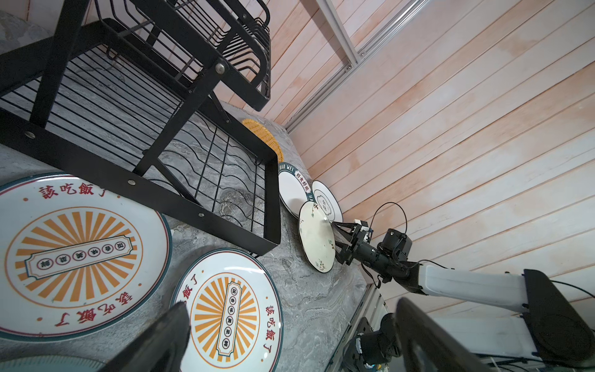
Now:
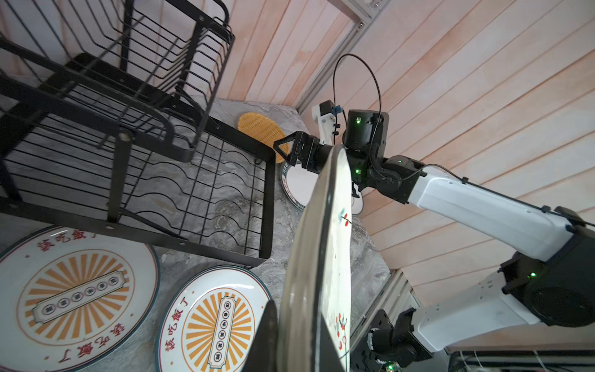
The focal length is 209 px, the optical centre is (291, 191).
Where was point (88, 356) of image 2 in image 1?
[90, 322]
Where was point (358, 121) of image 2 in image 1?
moved
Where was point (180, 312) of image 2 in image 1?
[190, 289]
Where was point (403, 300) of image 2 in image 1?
[379, 311]
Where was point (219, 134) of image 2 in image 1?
[226, 129]
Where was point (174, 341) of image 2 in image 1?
hidden
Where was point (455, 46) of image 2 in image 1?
[420, 95]
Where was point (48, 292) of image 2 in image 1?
[46, 244]
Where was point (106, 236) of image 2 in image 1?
[116, 197]
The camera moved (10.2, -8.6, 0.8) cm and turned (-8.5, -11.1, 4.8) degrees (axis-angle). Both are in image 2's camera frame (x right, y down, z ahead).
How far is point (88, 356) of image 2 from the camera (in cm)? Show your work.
Match in image 1: (90, 322)
Lens distortion: small, but non-square pixels can throw off triangulation
Estimated depth ~ 25.7 cm
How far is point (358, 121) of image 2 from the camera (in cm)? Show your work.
Match in image 1: it moved, so can't triangulate
Estimated depth ~ 36.6 cm
